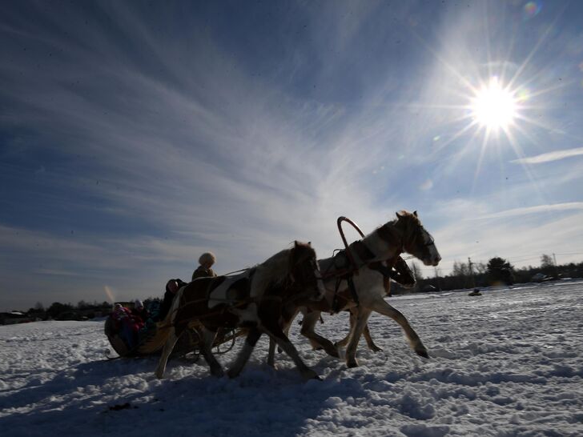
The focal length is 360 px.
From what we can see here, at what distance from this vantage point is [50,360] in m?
7.60

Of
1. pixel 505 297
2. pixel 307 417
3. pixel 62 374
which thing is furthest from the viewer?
pixel 505 297

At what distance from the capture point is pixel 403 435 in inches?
98.7

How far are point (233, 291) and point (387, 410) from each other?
2441mm

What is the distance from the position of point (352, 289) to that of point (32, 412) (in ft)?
13.5

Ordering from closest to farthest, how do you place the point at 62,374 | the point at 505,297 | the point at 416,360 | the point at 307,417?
the point at 307,417 → the point at 416,360 → the point at 62,374 → the point at 505,297

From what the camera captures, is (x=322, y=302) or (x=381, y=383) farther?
(x=322, y=302)

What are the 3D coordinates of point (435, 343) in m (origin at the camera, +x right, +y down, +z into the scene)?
(2.46, 2.15, 6.06)

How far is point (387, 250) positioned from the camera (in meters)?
5.56

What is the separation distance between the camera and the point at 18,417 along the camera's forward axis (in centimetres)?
369

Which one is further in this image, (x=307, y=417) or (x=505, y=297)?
(x=505, y=297)

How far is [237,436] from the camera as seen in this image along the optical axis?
9.10 ft

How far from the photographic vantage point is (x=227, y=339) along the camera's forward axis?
274 inches

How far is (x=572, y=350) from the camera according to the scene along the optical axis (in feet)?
14.1

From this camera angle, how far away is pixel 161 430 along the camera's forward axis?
9.78ft

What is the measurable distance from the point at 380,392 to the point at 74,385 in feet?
14.2

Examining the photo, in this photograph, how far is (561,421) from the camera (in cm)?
248

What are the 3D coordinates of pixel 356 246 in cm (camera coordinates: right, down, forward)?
(105, 46, 569)

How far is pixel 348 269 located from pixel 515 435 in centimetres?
318

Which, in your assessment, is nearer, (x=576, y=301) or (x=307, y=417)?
(x=307, y=417)

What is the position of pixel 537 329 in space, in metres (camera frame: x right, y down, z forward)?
(4.36, 1.97, 6.24)

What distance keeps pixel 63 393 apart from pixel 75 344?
6.62m

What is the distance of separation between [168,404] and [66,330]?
17332 mm
